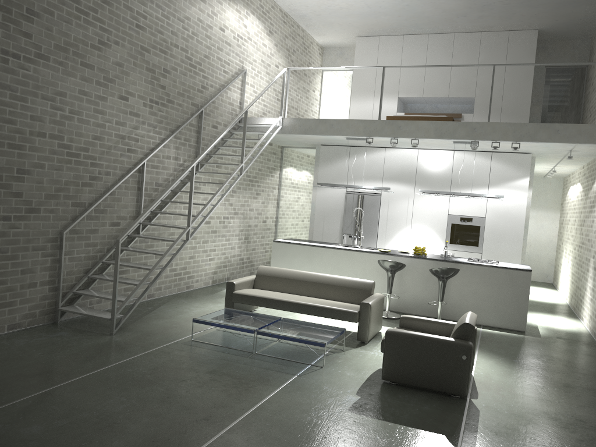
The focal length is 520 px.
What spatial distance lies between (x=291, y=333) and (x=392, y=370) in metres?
1.22

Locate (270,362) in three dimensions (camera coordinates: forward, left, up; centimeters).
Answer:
(550, 29, -148)

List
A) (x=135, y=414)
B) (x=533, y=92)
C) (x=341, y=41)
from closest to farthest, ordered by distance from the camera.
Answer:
1. (x=135, y=414)
2. (x=533, y=92)
3. (x=341, y=41)

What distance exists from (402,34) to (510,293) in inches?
288

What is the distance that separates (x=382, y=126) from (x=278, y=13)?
4135 mm

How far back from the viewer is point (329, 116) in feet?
46.8

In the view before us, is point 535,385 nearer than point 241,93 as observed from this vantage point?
Yes

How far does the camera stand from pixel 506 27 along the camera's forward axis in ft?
37.9

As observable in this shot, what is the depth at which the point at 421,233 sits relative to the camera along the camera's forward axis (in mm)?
10430

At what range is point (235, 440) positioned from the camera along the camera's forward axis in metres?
3.69

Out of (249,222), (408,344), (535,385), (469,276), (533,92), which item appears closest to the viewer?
(408,344)

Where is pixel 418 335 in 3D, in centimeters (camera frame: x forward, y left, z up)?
(504, -117, -109)

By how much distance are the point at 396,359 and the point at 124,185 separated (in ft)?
14.7

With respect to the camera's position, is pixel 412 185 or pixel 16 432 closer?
pixel 16 432

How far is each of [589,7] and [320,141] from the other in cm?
589

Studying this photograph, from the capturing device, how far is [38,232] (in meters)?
6.02

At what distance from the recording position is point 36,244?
19.7ft

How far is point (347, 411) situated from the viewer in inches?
173

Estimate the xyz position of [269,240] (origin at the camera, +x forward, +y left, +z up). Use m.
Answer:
(12.07, 0.67, -0.40)

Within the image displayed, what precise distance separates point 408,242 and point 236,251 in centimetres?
353

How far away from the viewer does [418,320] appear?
19.0 feet

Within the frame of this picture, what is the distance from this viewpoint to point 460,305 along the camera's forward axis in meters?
8.35

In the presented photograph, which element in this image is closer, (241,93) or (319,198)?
(241,93)
